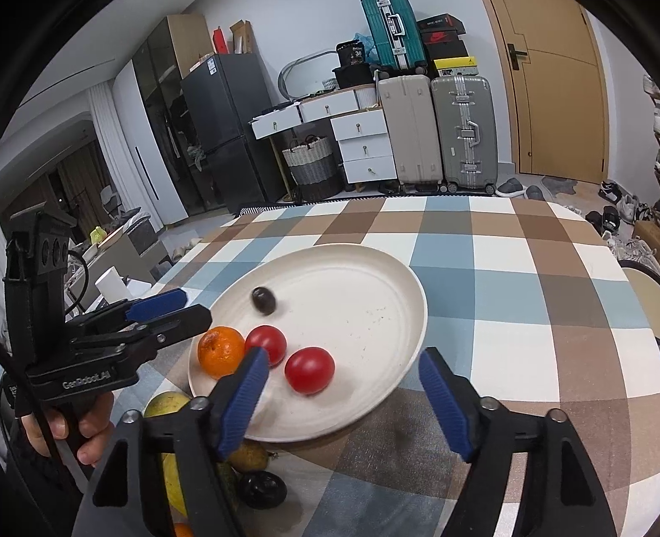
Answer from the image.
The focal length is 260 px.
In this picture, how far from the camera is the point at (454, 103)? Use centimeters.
123.3 cm
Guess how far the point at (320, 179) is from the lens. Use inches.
74.5 in
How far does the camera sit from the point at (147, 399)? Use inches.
7.7 in
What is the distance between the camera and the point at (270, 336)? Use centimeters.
18.5 cm
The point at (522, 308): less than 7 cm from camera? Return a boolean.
False
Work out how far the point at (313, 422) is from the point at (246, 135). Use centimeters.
209.9 cm
